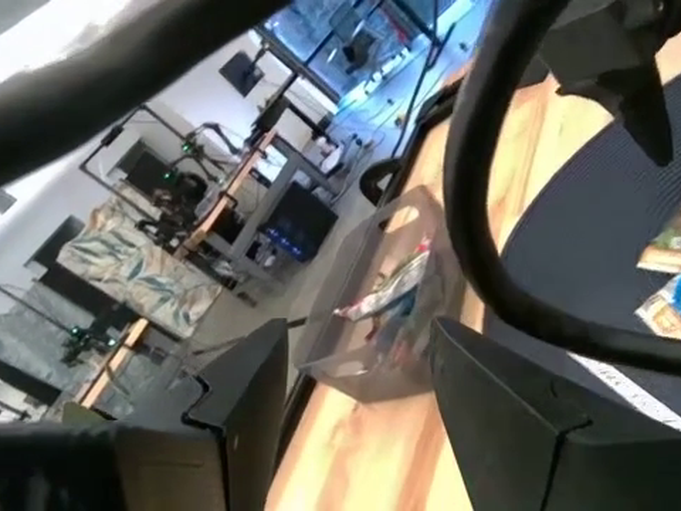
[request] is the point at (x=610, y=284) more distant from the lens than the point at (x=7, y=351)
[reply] no
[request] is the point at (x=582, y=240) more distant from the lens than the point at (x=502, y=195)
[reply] no
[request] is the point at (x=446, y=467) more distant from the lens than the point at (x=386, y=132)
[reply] no
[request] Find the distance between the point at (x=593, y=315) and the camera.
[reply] around 12.3 in
